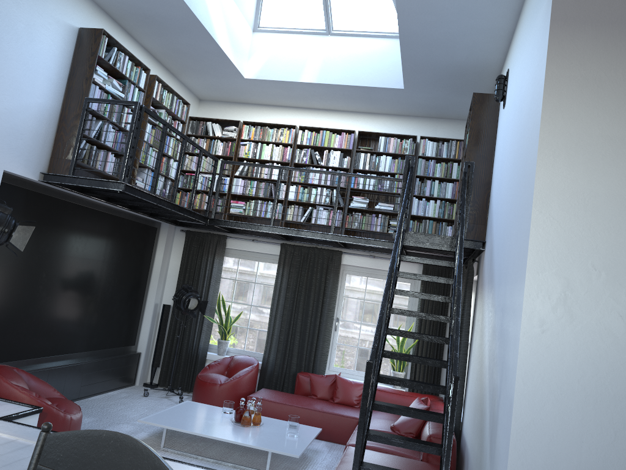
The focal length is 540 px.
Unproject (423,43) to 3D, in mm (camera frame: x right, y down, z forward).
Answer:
(1185, -1819, 5819)

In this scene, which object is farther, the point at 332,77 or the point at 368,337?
the point at 368,337

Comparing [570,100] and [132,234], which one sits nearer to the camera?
[570,100]

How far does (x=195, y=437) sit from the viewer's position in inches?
233

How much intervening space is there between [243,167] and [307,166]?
973 mm

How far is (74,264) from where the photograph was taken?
6.41 meters

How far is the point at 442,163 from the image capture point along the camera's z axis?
7631 mm

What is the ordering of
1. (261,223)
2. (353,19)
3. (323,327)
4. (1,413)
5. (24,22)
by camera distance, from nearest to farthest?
(1,413)
(24,22)
(353,19)
(323,327)
(261,223)

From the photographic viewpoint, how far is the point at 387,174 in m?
7.87

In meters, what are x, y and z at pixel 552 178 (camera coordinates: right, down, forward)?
(1.38, -0.20, 3.13)

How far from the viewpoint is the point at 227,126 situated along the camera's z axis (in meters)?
8.45

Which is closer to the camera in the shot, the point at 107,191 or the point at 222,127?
the point at 107,191

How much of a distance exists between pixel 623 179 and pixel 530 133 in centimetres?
67

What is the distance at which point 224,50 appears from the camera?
6808 millimetres

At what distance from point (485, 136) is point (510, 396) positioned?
339cm

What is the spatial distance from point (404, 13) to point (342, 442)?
488 centimetres

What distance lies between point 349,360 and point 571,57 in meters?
5.62

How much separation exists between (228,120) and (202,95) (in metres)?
0.65

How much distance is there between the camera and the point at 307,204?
8061 millimetres

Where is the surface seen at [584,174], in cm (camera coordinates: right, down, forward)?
(155, -22, 310)

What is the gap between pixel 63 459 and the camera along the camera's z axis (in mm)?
942

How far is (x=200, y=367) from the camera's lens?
798cm

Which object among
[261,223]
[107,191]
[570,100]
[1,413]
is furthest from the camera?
[261,223]
